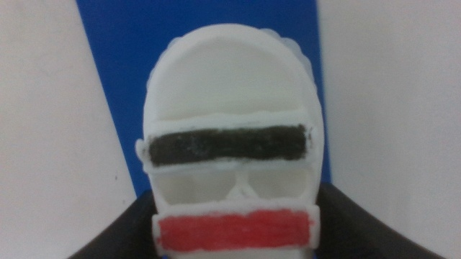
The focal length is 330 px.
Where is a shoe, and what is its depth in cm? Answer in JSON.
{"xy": [230, 93], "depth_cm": 10.3}
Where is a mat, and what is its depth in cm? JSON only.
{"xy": [123, 43], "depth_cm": 14.5}
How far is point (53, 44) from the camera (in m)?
0.143
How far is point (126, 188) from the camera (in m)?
0.173
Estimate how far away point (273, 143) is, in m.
0.094
